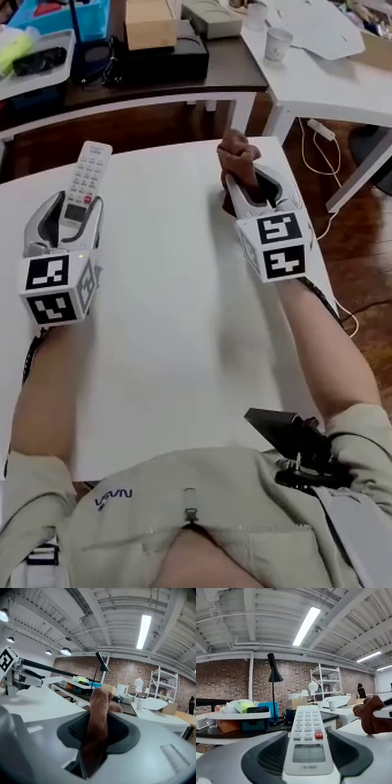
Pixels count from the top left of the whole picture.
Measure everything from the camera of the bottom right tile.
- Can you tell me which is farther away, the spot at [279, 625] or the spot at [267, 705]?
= spot at [279, 625]
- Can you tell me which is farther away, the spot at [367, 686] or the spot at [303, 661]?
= spot at [367, 686]
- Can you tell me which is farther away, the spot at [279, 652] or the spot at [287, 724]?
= spot at [279, 652]
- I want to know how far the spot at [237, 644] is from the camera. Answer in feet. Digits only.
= 6.9
